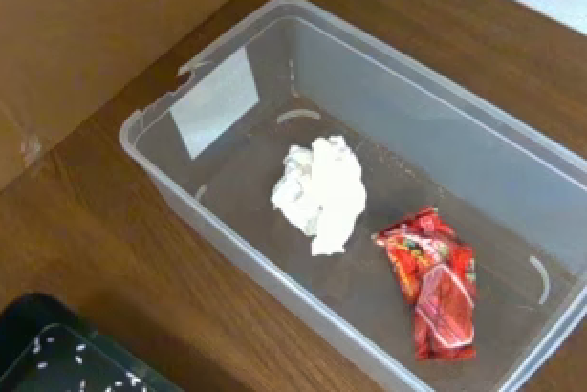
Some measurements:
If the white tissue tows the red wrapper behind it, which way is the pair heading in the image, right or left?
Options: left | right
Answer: left
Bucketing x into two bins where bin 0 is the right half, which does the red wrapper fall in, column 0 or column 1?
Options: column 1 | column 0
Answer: column 0
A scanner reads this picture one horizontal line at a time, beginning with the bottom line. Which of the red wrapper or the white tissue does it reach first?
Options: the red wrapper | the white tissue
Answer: the red wrapper
